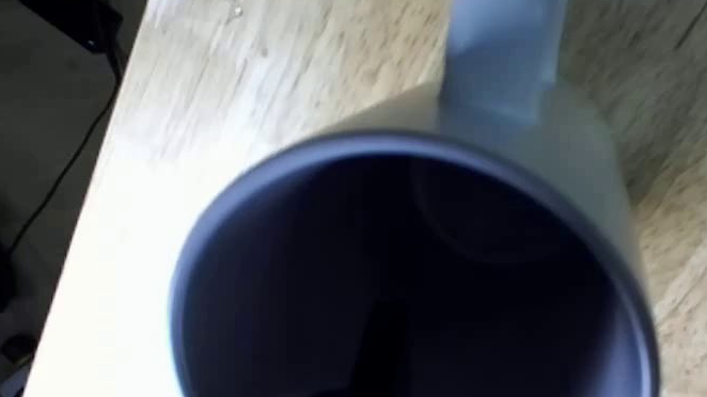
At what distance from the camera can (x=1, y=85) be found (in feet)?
3.812

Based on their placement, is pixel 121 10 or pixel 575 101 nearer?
pixel 575 101

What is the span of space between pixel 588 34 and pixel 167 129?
0.471ft

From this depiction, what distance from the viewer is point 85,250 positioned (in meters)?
0.307

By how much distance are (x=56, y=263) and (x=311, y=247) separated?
1.139 m

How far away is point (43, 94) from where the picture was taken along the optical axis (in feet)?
3.755

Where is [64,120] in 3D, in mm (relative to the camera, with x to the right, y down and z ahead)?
(-384, -104, 1147)

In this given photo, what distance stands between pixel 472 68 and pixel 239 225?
0.048 meters

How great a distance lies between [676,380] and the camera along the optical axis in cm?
24.8

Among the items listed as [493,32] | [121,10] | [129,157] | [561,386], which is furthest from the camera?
[121,10]

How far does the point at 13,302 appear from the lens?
4.223ft

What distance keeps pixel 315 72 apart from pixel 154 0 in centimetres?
5.6

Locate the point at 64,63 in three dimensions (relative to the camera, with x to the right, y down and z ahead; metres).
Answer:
(-0.372, -0.176, 1.116)

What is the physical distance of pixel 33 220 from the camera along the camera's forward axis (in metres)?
1.225

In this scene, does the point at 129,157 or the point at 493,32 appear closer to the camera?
the point at 493,32

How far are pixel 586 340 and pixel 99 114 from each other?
1.034 metres

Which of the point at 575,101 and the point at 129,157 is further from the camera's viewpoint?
the point at 129,157

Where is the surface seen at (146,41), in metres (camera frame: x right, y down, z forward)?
(-0.065, -0.051, 0.271)

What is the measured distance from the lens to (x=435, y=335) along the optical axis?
212 millimetres

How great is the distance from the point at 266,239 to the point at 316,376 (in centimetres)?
3.6

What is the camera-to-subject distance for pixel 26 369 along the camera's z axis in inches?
49.05

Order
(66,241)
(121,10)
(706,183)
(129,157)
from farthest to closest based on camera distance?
(66,241)
(121,10)
(129,157)
(706,183)

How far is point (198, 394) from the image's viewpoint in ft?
0.472
